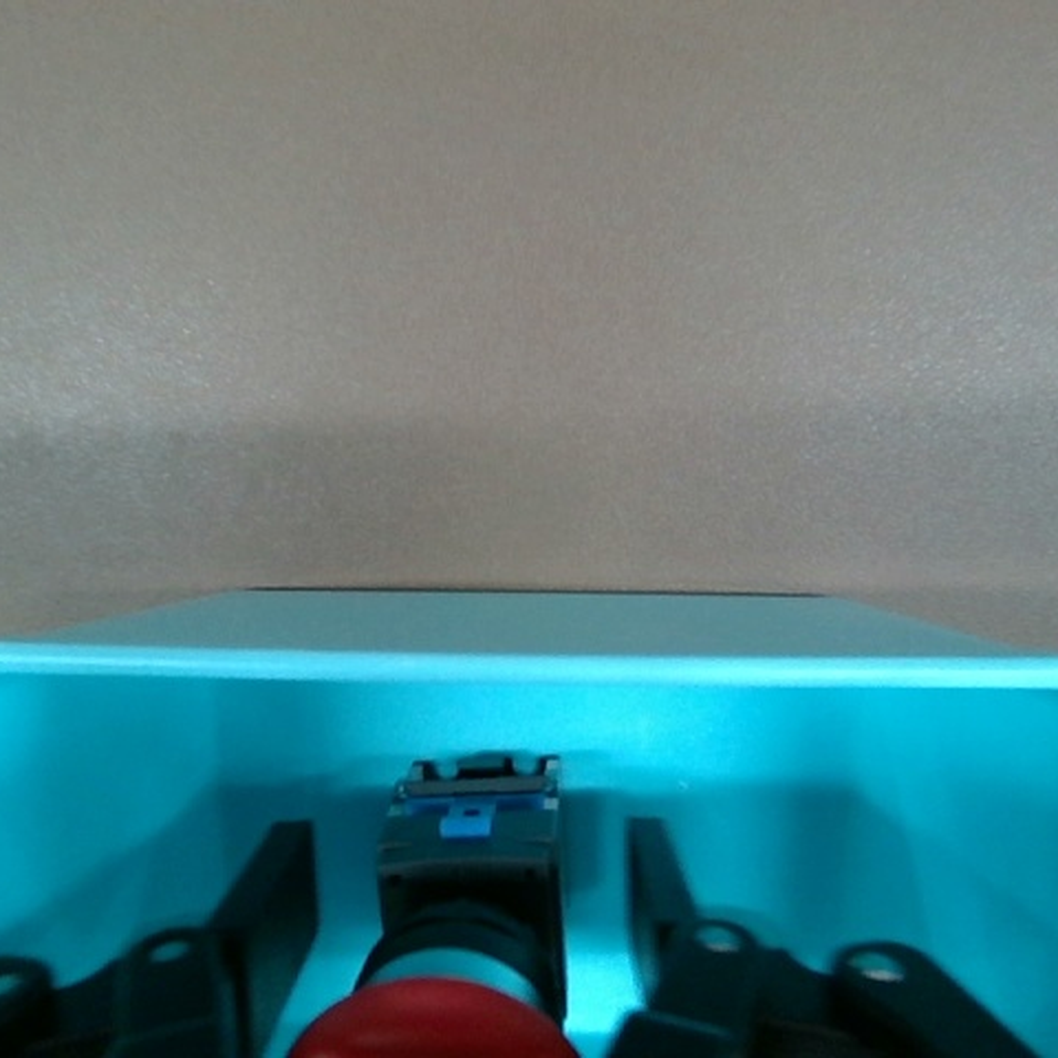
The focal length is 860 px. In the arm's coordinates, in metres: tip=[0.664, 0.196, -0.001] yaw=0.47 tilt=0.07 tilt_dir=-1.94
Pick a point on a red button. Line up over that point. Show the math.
Red button: pixel (466, 924)
Going straight down, the gripper lands at: (473, 850)
Error right in the picture: about 0.006 m
Error up in the picture: about 0.021 m (measured in the arm's xy plane; from this camera angle, the point appears below the landing spot)
Picture right, in the arm's axes = (cos(yaw), sin(yaw)) = (cos(0.47), sin(0.47)) = (0.892, 0.453)
Picture up, in the arm's axes = (-sin(yaw), cos(yaw)) = (-0.453, 0.892)
Move = error right * picture right + error up * picture up = 0.006 * (0.892, 0.453) + 0.021 * (-0.453, 0.892) = (-0.004, 0.021) m
Goal = tip + move = (0.664, 0.196) + (-0.004, 0.021) = (0.660, 0.217) m
Distance to move = sqrt((-0.004)^2 + 0.021^2) = 0.021 m
Already lined up (within 0.02 m)? 0.021 >= 0.02, so no
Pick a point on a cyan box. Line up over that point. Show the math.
Cyan box: pixel (519, 673)
Going straight down, the gripper lands at: (473, 850)
Error right in the picture: about 0.015 m
Error up in the picture: about 0.058 m
Picture right, in the arm's axes = (cos(yaw), sin(yaw)) = (cos(0.47), sin(0.47)) = (0.892, 0.453)
Picture up, in the arm's axes = (-sin(yaw), cos(yaw)) = (-0.453, 0.892)
Move = error right * picture right + error up * picture up = 0.015 * (0.892, 0.453) + 0.058 * (-0.453, 0.892) = (-0.013, 0.059) m
Goal = tip + move = (0.664, 0.196) + (-0.013, 0.059) = (0.651, 0.255) m
Distance to move = sqrt((-0.013)^2 + 0.059^2) = 0.060 m
Already lined up (within 0.02 m)? 0.060 >= 0.02, so no
